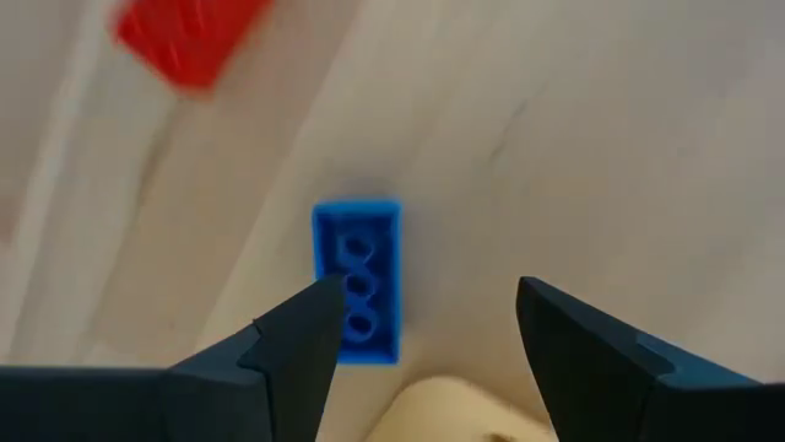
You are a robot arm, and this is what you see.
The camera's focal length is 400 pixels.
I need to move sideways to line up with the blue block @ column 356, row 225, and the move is 1.0 in left.
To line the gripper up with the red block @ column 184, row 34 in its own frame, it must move 2.8 in up.
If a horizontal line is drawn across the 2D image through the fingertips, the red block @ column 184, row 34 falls above it.
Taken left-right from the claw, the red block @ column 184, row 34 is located 3.3 in left.
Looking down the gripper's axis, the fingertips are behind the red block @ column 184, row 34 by 2.1 in.
